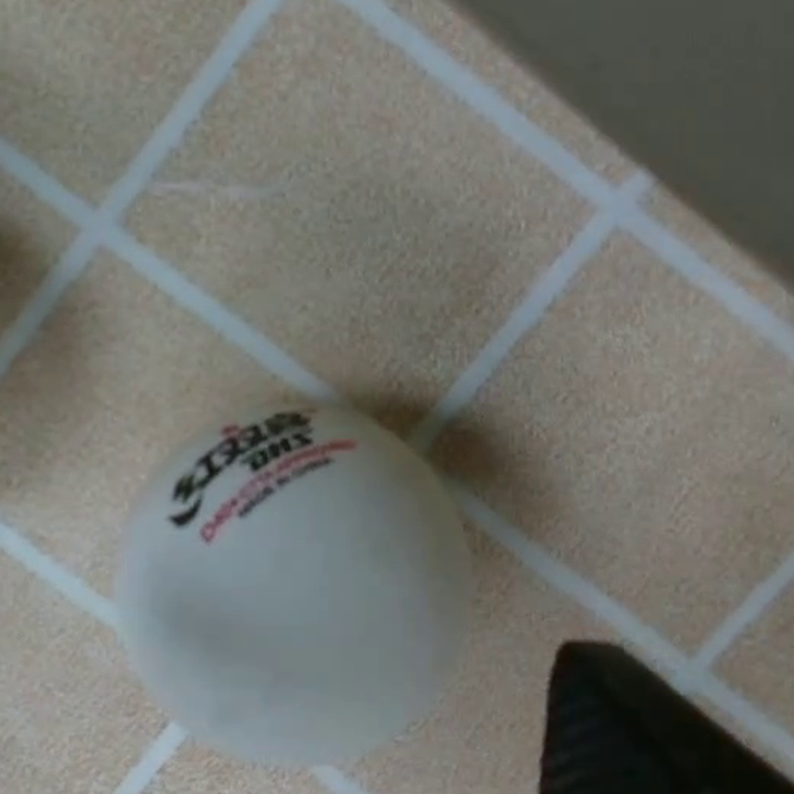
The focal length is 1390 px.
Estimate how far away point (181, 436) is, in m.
0.17
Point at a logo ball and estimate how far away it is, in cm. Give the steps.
Position in the image: (295, 587)
Endpoints: (266, 764), (322, 407)
Size in pixels = √((322 - 266)² + (764 - 407)²) = 361 px
Actual size ≈ 3.8 cm
Depth = focal length × actual size / size in pixels = 1390 × 3.8 / 361 = 14.6 cm
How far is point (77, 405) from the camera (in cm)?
17.1
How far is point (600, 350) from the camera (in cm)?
16.9
